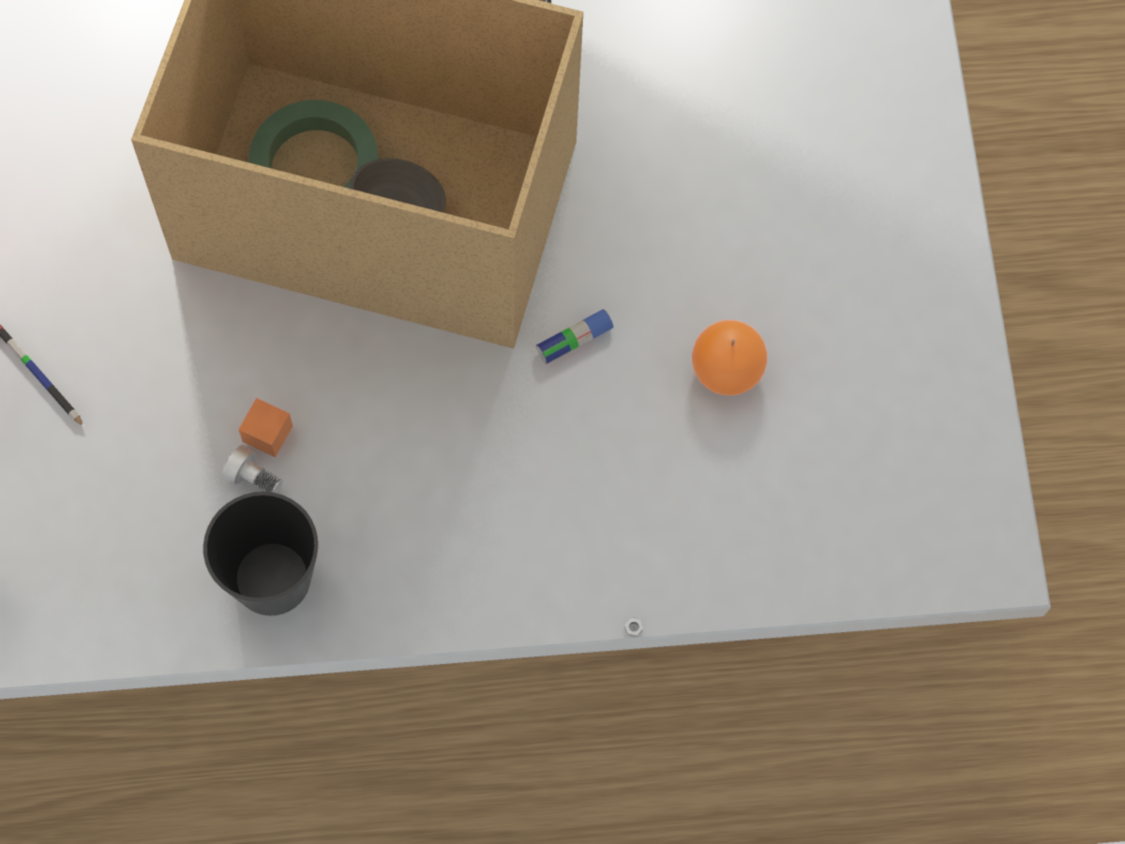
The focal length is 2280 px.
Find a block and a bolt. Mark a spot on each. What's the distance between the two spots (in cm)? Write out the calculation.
Block: pixel (265, 427), depth ~ 184.1 cm
Bolt: pixel (249, 470), depth ~ 183.6 cm
Difference in the image plane ~ 3.7 cm
Depth difference = 184.1 - 183.6 = 0.5 cm
Distance = sqrt(difference in the image plane**2 + depth difference**2) = sqrt(3.7**2 + 0.5**2) = 3.7 cm
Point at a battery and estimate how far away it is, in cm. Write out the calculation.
Pixel: (575, 336)
Opposite edges: (540, 355), (609, 317)
Size in the image = sqrt((609 - 540)**2 + (355 - 317)**2) = 79 px
Physical size ~ 6.6 cm
Depth = focal length * physical size / size in the image = 2280 * 6.6 / 79 = 190.5 cm
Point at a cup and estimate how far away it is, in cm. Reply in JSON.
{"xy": [262, 551], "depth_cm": 183.2}
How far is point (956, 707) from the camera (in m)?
2.442
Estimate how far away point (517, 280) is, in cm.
179.7
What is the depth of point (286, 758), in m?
2.409
